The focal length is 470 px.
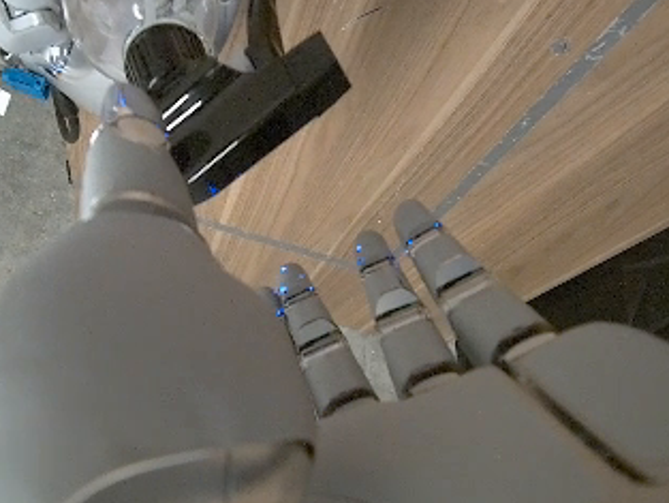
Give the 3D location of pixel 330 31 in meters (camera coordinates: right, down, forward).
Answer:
(-0.007, -0.180, 0.446)

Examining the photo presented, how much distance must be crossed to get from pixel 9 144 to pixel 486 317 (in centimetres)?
103.7

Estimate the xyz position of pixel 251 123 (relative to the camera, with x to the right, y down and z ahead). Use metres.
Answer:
(-0.028, -0.038, 0.157)

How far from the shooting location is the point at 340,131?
0.545m

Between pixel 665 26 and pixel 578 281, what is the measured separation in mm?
412

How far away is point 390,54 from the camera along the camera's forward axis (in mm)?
461

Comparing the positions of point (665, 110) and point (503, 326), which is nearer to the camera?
point (503, 326)

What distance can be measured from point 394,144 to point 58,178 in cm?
68.4

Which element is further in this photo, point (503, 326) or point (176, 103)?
point (176, 103)

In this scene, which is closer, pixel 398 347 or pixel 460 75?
pixel 398 347

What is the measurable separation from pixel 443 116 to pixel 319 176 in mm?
167

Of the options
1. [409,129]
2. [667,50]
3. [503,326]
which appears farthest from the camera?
[409,129]

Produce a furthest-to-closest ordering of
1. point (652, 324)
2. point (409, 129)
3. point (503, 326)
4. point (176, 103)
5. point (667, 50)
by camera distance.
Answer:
point (652, 324)
point (409, 129)
point (667, 50)
point (176, 103)
point (503, 326)

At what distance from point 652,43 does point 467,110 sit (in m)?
0.150

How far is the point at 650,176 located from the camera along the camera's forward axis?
22.55 inches

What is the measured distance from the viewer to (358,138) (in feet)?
1.808

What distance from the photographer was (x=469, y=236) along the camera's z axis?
69.6 centimetres

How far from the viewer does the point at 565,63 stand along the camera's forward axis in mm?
460

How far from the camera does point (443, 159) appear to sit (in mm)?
571

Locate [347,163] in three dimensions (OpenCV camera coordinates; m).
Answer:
(0.012, -0.095, 0.588)

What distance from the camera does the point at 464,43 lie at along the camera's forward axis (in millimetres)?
448

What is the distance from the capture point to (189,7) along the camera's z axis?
0.676 ft

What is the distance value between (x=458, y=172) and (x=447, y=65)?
146 millimetres
